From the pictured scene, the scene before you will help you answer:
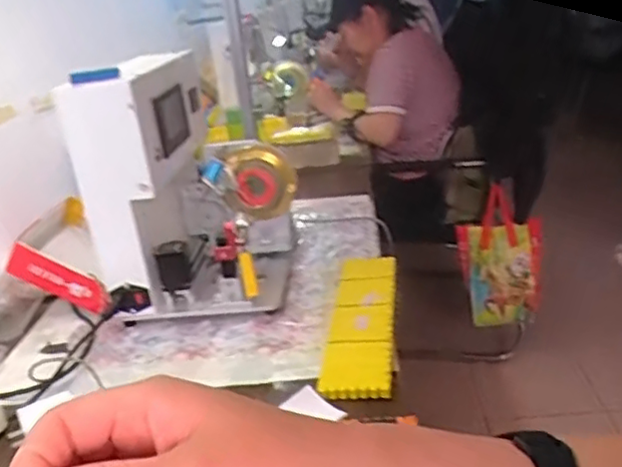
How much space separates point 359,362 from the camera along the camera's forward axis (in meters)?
0.74

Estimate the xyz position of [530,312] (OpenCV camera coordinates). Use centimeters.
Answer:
(58.9, 21.2, 170.5)

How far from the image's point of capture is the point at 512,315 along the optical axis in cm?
162.8

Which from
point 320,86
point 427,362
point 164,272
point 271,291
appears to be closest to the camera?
point 164,272

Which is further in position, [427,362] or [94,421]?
[427,362]

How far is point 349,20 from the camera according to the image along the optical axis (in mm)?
1954

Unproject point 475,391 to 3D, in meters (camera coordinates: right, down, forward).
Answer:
(0.426, 0.408, 1.643)

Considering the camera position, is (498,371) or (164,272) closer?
(164,272)

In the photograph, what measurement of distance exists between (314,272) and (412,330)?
2.570ft

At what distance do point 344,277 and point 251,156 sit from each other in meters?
0.25

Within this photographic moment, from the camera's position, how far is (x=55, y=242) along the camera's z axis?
3.630 feet

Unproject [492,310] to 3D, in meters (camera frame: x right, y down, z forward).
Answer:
(0.485, 0.206, 1.697)

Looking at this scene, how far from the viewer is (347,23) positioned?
1.97m

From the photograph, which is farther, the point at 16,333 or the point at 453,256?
the point at 453,256

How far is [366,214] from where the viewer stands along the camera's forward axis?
1.23 m

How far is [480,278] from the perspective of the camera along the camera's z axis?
1.66m

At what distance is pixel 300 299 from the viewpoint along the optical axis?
949 millimetres

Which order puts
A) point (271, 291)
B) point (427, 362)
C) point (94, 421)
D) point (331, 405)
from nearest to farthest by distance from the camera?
point (94, 421)
point (331, 405)
point (271, 291)
point (427, 362)

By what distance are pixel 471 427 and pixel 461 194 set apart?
60.4 cm

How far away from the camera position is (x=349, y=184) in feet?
4.74

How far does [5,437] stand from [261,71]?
152.8cm

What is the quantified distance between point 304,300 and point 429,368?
32.98 inches

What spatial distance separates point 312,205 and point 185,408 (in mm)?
1049
